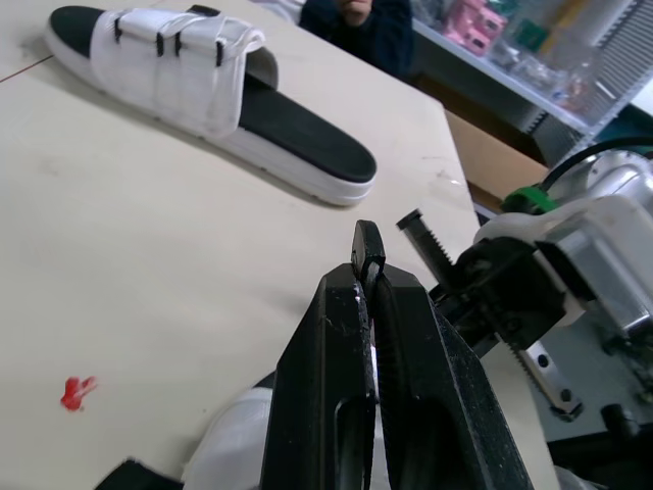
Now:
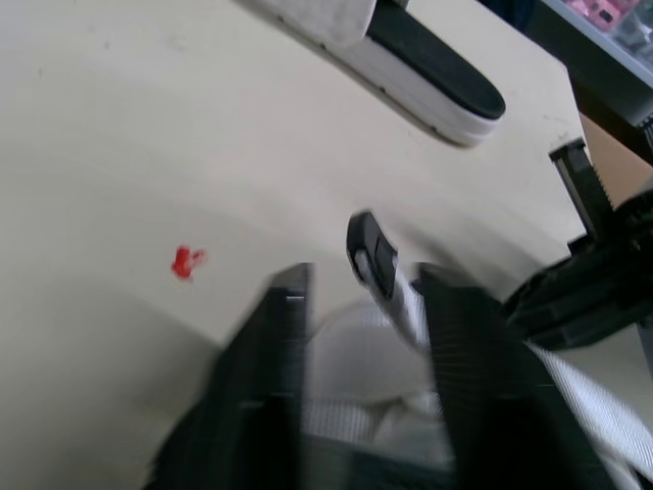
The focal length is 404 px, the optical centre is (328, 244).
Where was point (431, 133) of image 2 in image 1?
[312, 200]
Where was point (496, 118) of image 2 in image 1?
[369, 180]
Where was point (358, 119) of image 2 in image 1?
[241, 204]
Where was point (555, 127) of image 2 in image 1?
[433, 165]
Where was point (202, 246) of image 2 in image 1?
[91, 372]
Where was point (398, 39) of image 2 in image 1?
[270, 123]
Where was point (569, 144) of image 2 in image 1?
[408, 216]
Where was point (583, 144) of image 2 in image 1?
[418, 214]
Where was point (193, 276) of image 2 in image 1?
[84, 405]
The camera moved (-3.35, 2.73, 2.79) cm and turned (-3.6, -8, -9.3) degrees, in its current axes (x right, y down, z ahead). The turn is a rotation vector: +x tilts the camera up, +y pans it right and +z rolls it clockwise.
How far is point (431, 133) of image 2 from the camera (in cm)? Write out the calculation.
In image 1: (312, 200)
Lens distortion: small
With the camera's turn undone = (312, 200) rotated by (3.6, 8, 9.3) degrees = (378, 176)
Parallax in x = 378 - 431 = -53 px
Pixels from centre = 378 - 328 = 50 px
Depth = (focal length × move right - pixels from centre × move ahead) / parallax = (404 × (-3.35) - 50 × 2.79) / (-53) = (-1353.4 - 139.5) / (-53) = -1492.9 / (-53) = 28.2 cm
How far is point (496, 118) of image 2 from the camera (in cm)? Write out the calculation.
In image 1: (369, 180)
Lens distortion: small
With the camera's turn undone = (369, 180) rotated by (3.6, 8, 9.3) degrees = (440, 164)
Parallax in x = 440 - 496 = -56 px
Pixels from centre = 440 - 328 = 112 px
Depth = (focal length × move right - pixels from centre × move ahead) / parallax = (404 × (-3.35) - 112 × 2.79) / (-56) = (-1353.4 - 312.48) / (-56) = -1665.88 / (-56) = 29.7 cm
